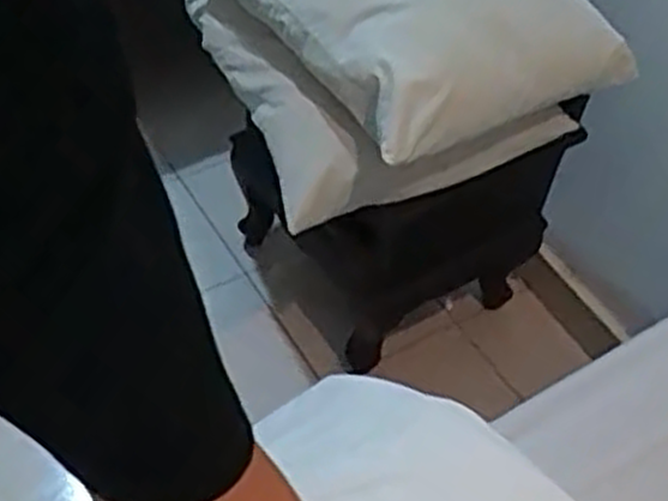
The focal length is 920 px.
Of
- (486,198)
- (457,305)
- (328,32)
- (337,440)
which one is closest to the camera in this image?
(337,440)

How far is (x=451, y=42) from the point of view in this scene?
1.121 meters

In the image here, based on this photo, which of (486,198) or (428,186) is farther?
(486,198)

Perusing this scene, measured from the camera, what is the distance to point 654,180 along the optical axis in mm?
1478

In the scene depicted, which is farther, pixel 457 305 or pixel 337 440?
pixel 457 305

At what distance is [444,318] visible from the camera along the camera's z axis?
5.913 ft

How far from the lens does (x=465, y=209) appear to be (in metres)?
1.469

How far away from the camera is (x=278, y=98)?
1.288 metres

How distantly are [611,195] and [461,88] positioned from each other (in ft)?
1.873

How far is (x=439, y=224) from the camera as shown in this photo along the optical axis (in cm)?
148.7

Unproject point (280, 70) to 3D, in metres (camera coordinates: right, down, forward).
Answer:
(-0.077, -0.258, 1.312)

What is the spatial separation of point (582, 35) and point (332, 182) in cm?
38.5

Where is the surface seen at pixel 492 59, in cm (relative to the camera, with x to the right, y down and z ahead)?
(19.6, -23.7, 113.9)

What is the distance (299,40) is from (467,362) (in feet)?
2.623

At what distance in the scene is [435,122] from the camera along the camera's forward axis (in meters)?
1.127

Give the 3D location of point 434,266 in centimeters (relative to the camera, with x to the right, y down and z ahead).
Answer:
(17.1, 2.7, 156.2)

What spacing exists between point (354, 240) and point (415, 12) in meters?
0.521

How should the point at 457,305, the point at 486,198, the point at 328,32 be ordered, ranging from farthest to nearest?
the point at 457,305 > the point at 486,198 > the point at 328,32

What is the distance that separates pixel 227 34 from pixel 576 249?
0.783 metres

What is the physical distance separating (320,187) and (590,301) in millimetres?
773

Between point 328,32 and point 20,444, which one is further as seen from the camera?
point 20,444

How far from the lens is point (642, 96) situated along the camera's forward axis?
1.341 metres

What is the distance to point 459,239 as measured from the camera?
5.020 feet
